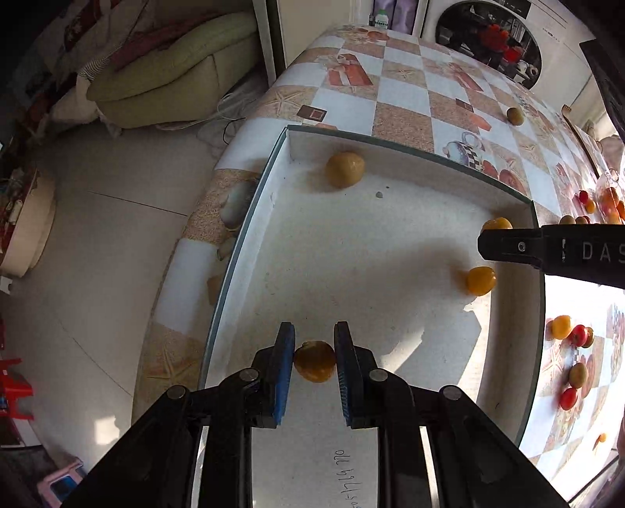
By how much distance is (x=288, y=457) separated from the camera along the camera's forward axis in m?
0.119

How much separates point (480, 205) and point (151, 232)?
102.4 cm

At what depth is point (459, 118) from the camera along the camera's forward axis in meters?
0.204

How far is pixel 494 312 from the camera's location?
142 millimetres

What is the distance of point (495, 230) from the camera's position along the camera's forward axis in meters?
0.111

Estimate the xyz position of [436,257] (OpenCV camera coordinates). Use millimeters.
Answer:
(86, -6, 155)

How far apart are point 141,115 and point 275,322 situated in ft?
4.273

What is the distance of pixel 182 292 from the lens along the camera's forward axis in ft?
0.499

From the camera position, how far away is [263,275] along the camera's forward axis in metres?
0.155

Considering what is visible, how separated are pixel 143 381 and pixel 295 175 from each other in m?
0.200

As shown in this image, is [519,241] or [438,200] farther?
[438,200]

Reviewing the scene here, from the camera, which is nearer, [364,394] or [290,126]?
[364,394]

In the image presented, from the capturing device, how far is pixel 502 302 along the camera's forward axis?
14.4 cm

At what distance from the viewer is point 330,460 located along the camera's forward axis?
0.385 feet

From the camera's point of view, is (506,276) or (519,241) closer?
(519,241)

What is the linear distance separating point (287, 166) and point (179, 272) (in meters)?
0.114

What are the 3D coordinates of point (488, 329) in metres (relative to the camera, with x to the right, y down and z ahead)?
(0.127, 0.046, 0.139)

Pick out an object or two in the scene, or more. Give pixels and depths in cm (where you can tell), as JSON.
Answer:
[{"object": "green sofa", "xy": [172, 66]}, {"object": "dull yellow fruit", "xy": [345, 170], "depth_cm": 15.3}, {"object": "small orange tomato", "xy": [314, 361], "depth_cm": 11.1}, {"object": "shallow white tray", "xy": [390, 156], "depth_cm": 15.5}]
